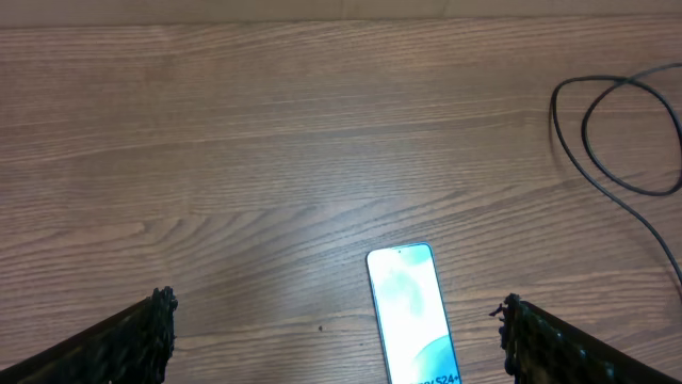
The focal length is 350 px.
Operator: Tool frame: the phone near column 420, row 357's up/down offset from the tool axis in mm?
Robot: 244 down
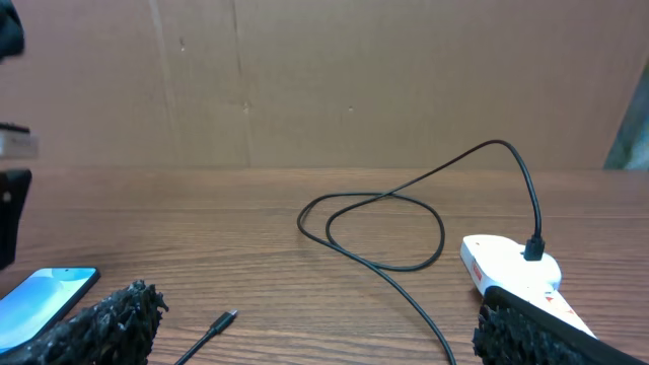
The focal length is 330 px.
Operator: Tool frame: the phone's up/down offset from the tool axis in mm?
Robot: 176 down
